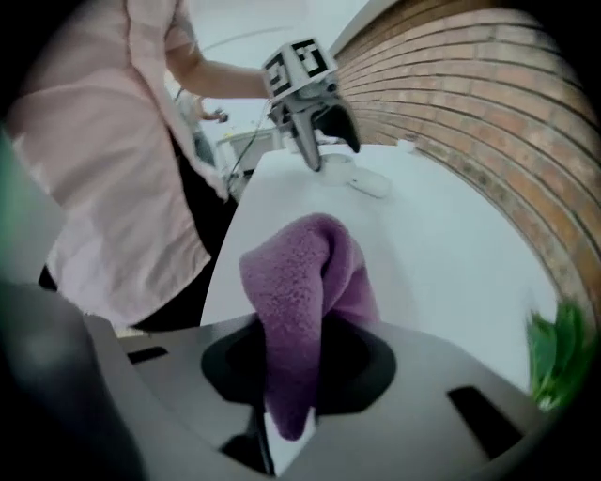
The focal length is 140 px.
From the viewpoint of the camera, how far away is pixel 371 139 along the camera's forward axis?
0.741 metres

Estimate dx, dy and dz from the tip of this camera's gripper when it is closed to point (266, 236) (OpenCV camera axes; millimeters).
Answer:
(-33, -54, 59)

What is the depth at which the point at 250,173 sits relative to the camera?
237.5 centimetres

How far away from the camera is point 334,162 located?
0.697ft

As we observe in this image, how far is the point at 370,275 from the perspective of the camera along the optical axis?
12.0cm

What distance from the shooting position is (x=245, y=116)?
159.4 centimetres

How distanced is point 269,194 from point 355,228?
155 mm

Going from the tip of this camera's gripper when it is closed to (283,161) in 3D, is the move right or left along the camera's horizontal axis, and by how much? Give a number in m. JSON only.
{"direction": "left", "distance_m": 0.041}

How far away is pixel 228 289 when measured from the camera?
0.118 metres

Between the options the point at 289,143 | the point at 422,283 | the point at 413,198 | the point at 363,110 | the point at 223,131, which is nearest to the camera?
the point at 422,283

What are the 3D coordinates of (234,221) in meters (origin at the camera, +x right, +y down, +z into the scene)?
(-0.095, -0.022, 0.193)

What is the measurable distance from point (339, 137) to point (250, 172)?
2541 millimetres

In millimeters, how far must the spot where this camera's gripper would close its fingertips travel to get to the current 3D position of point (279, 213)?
126

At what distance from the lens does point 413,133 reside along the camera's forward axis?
0.411 metres

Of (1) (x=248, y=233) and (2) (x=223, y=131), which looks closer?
(1) (x=248, y=233)

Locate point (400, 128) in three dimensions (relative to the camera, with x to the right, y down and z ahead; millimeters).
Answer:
(460, -499, 474)

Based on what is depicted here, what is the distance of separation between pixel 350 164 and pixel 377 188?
0.066 metres

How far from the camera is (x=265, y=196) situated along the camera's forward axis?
0.235m

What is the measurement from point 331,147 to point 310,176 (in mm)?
268

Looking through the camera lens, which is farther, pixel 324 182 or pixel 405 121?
pixel 405 121

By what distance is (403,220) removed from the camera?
0.170 metres

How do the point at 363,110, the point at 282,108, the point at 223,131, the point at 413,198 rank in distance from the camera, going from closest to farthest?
the point at 282,108, the point at 413,198, the point at 363,110, the point at 223,131

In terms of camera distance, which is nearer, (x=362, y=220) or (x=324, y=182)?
(x=362, y=220)

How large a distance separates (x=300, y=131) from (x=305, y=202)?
0.105m

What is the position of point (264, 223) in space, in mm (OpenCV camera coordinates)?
(-47, -18, 184)

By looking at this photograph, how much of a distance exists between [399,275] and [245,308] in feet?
0.465
